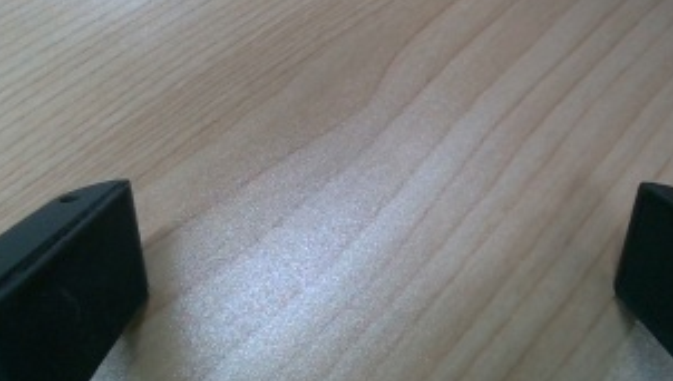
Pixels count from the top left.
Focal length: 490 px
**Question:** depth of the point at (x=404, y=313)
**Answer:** Roughly 9.6 cm.

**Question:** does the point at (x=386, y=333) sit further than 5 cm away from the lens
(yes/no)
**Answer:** Yes

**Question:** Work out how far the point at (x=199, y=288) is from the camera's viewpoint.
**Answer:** Approximately 9.8 cm.

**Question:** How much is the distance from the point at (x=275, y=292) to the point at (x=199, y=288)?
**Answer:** Straight line: 1.5 cm.

